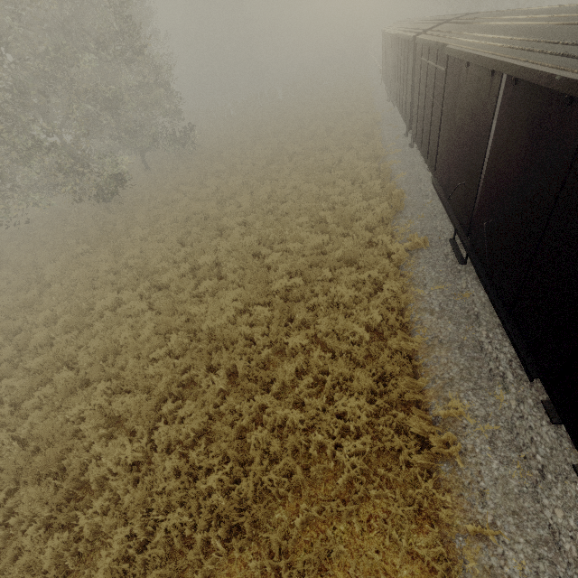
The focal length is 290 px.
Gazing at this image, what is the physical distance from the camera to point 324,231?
12.1 meters

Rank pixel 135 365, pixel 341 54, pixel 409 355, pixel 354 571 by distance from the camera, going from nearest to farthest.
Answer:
pixel 354 571
pixel 409 355
pixel 135 365
pixel 341 54

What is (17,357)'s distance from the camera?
10.3 metres

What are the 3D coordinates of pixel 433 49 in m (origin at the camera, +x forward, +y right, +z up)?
(9.34, 4.66, 7.75)

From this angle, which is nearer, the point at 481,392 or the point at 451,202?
the point at 481,392

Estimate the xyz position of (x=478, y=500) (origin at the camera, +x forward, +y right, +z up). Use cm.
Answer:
(451, 295, -331)

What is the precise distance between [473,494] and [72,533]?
24.0 feet

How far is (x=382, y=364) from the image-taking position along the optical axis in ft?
22.4

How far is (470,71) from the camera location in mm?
6363

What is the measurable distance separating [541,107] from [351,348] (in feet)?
18.3

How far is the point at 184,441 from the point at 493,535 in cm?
568

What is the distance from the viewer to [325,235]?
38.1ft

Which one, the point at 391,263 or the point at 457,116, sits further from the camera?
the point at 391,263

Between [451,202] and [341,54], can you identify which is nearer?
[451,202]

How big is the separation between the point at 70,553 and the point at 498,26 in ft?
46.9

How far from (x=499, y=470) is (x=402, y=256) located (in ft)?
20.2

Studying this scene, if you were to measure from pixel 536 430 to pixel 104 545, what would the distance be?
8.14 meters

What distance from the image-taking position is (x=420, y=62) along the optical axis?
36.3 ft

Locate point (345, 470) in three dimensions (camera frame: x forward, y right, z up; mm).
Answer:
(5387, 1052, -3375)

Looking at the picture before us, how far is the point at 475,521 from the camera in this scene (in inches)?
172

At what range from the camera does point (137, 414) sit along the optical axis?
716cm

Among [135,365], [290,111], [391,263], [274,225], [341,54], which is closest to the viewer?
[135,365]
